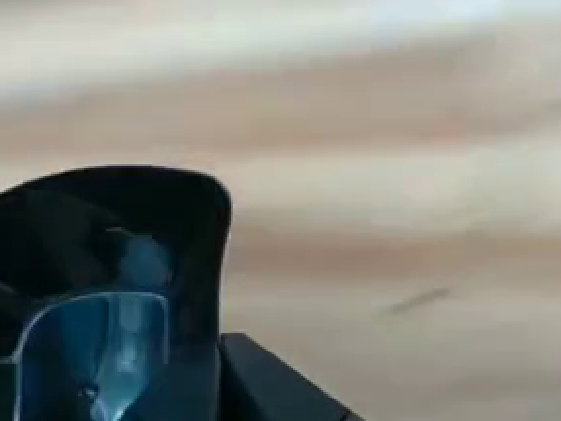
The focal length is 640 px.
nearer of the spot at 466,320 and the spot at 49,335 = spot at 49,335
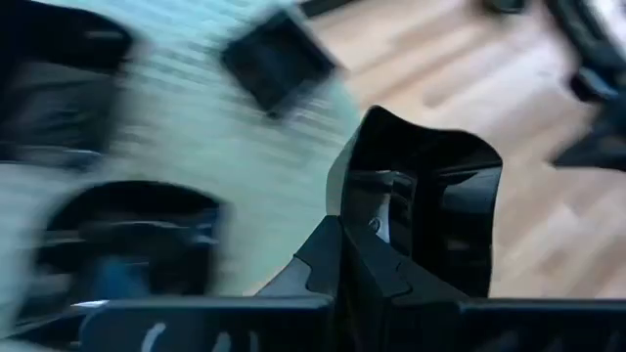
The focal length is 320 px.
nearer of the spot at 593,78 and the glossy black mini plate located at 430,209 = glossy black mini plate located at 430,209
